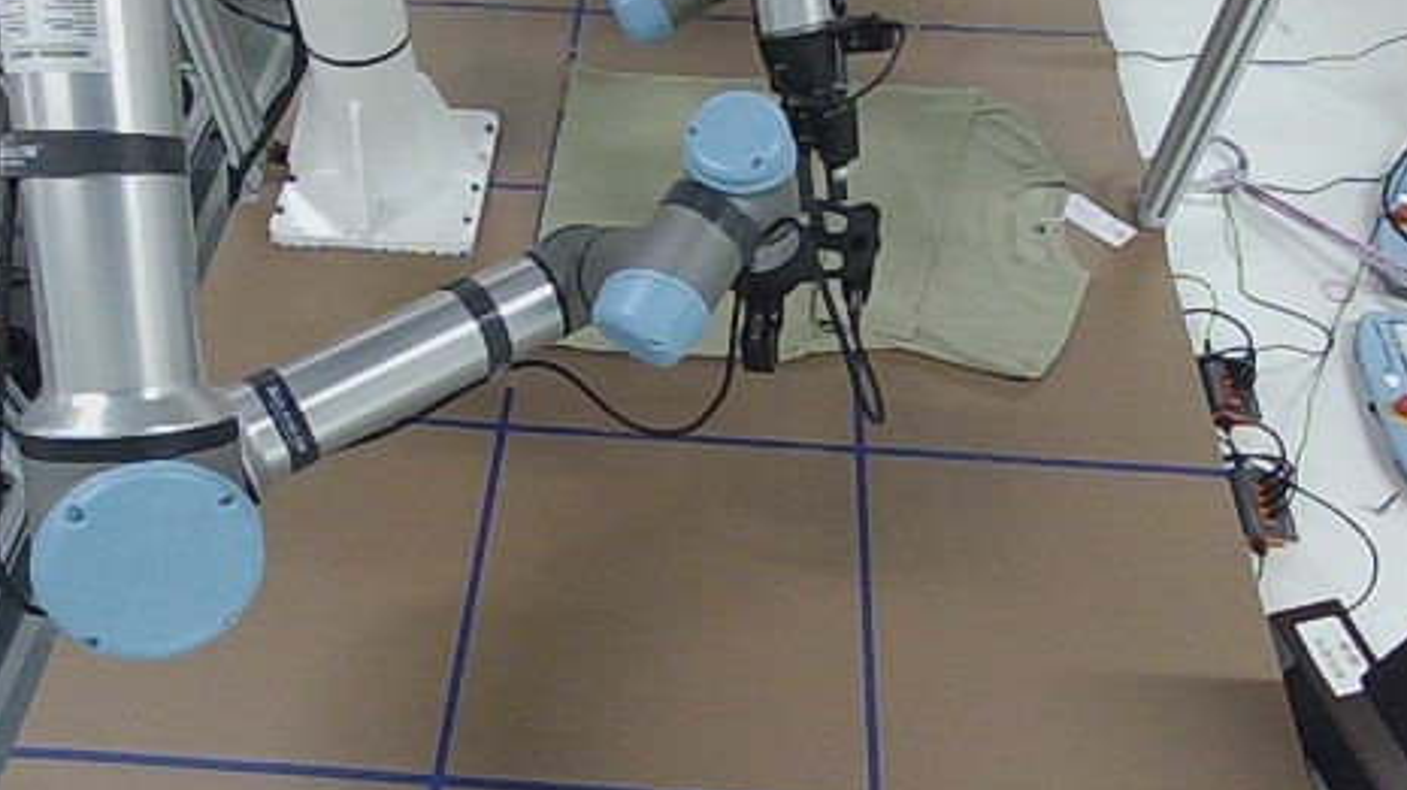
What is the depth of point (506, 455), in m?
1.231
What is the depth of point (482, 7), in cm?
171.2
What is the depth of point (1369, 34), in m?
1.861
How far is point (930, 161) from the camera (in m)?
1.507
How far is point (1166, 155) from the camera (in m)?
1.350
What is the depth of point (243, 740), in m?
1.042
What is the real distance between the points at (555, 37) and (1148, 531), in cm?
109.4
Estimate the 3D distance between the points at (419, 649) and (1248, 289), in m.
1.199
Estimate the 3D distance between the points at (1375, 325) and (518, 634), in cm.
117.4
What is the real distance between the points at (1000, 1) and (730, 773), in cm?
131.5
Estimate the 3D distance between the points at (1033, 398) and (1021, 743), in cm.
42.2
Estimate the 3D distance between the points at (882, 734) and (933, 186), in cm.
77.6
